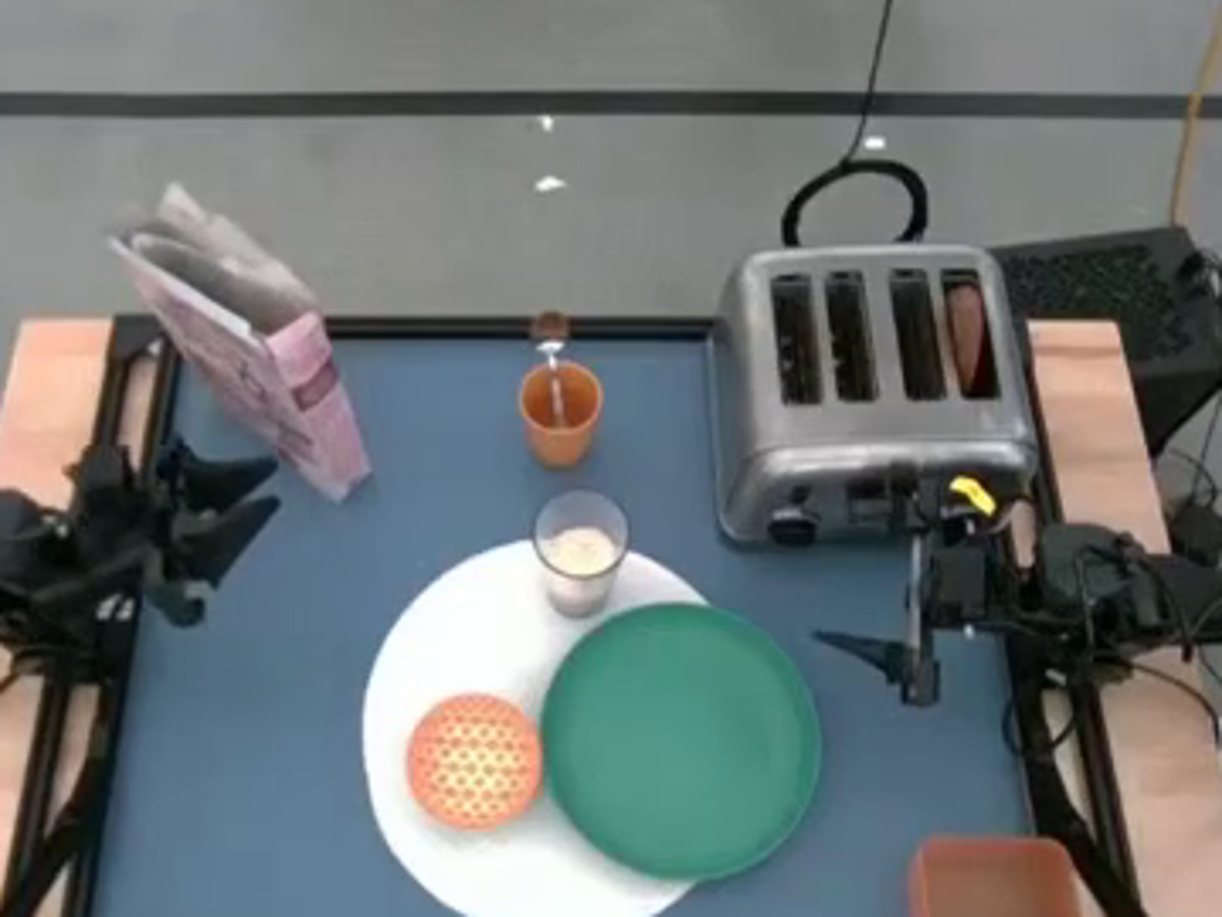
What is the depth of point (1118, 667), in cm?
91.5
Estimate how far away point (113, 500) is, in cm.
77.7
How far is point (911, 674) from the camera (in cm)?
84.6
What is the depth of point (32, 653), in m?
0.915
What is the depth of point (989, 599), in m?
0.857
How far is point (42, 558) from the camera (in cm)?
78.2
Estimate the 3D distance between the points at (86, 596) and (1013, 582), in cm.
72.2
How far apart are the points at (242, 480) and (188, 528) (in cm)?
7.6
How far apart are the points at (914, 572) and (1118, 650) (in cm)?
18.0
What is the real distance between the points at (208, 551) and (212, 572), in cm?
1.5
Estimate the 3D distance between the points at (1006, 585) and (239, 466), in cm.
61.1
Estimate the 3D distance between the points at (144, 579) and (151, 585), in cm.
0.8
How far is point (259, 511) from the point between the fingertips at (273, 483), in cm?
3.3
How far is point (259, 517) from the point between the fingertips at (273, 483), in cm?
3.4
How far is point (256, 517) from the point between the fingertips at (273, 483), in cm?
3.5
